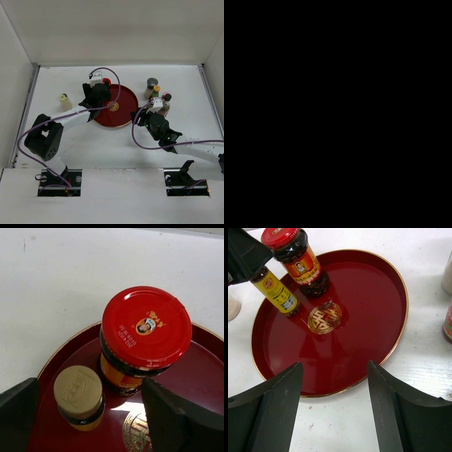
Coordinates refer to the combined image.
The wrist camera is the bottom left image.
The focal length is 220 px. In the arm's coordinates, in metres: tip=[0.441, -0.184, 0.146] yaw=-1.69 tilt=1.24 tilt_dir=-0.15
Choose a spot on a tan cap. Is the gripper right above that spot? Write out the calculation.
Tan cap: at (79, 389)
Where the gripper would land: (89, 382)
Offset right in the picture ~ -0.006 m
Offset up in the picture ~ -0.010 m
Picture right, in the arm's axes = (cos(yaw), sin(yaw)) = (cos(-1.69), sin(-1.69)) = (-0.119, -0.993)
Picture up, in the arm's axes = (-sin(yaw), cos(yaw)) = (0.993, -0.119)
Move = offset right * picture right + offset up * picture up = -0.006 * (-0.119, -0.993) + (-0.010) * (0.993, -0.119) = (-0.009, 0.007) m
Goal = tip + move = (0.441, -0.184) + (-0.009, 0.007) = (0.432, -0.177) m
Distance to move = sqrt((-0.009)**2 + 0.007**2) = 0.011 m
Lined up (within 0.02 m)? 0.011 < 0.02, so yes
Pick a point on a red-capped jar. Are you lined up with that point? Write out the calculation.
Red-capped jar: at (145, 328)
Where the gripper would land: (89, 382)
Offset right in the picture ~ 0.040 m
Offset up in the picture ~ 0.039 m
Picture right, in the arm's axes = (cos(yaw), sin(yaw)) = (cos(-1.69), sin(-1.69)) = (-0.119, -0.993)
Picture up, in the arm's axes = (-sin(yaw), cos(yaw)) = (0.993, -0.119)
Move = offset right * picture right + offset up * picture up = 0.040 * (-0.119, -0.993) + 0.039 * (0.993, -0.119) = (0.034, -0.044) m
Goal = tip + move = (0.441, -0.184) + (0.034, -0.044) = (0.475, -0.228) m
Distance to move = sqrt(0.034**2 + (-0.044)**2) = 0.056 m
Lined up (within 0.02 m)? 0.056 >= 0.02, so no
